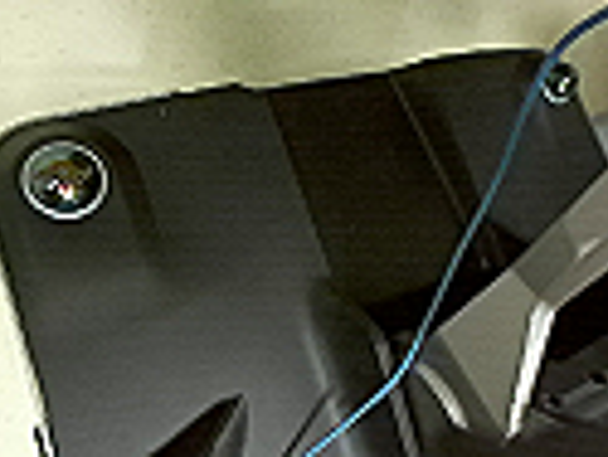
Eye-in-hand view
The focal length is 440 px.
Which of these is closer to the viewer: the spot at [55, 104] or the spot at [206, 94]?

spot at [206, 94]

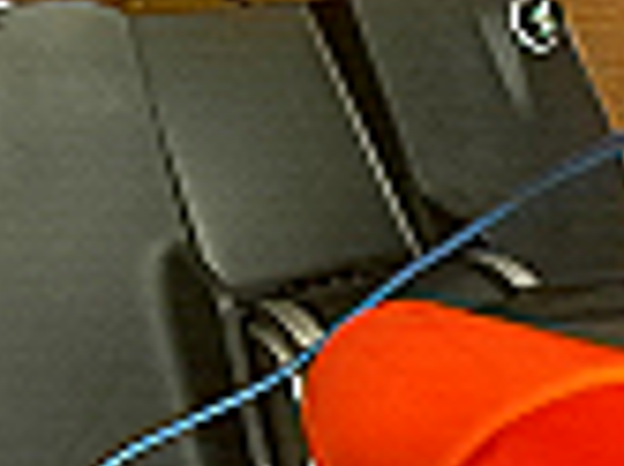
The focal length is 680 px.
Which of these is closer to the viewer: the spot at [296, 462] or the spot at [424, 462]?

spot at [424, 462]

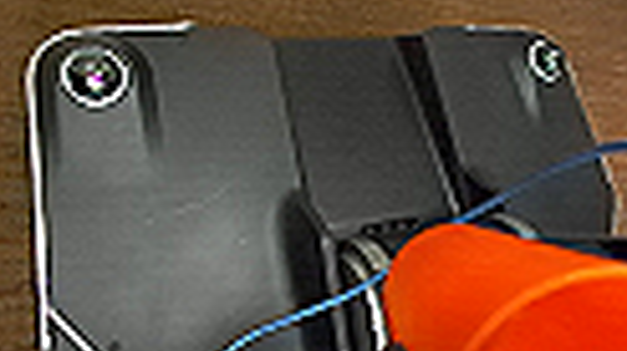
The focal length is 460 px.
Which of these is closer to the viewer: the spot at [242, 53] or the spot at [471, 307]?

spot at [471, 307]

